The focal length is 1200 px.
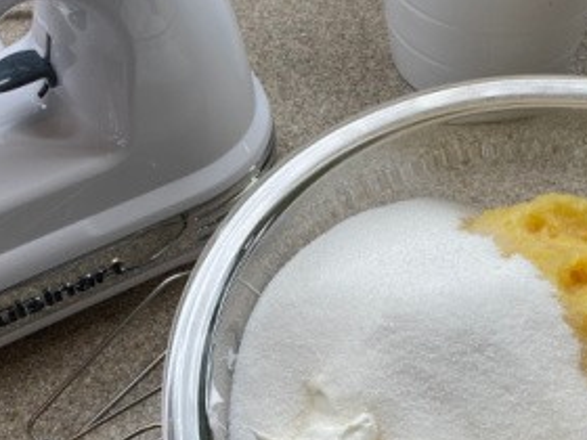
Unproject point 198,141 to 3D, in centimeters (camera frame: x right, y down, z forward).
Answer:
(-5, -4, 62)

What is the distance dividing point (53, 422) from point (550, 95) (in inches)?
11.6

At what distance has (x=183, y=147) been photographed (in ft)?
2.01

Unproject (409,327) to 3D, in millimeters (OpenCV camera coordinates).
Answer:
(50, 46, 512)

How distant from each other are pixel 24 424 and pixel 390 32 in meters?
0.31

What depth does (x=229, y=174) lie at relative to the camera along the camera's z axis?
63 centimetres

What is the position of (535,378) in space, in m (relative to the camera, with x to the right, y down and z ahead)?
(0.10, 0.07, 0.50)

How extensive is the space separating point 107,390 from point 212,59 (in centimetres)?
18

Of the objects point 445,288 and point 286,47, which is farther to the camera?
point 286,47

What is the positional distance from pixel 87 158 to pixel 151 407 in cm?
13

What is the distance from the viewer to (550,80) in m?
0.58

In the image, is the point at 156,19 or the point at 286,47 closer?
the point at 156,19

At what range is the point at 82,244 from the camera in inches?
24.0

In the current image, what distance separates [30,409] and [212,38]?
0.21 m

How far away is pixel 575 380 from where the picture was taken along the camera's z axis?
506mm

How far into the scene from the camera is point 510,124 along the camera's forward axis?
596 mm

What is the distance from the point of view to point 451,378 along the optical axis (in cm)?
50

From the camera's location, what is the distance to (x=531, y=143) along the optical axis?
60cm

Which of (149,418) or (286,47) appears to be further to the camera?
(286,47)

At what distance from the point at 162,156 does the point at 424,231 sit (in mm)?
141

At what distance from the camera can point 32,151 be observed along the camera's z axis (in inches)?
24.0
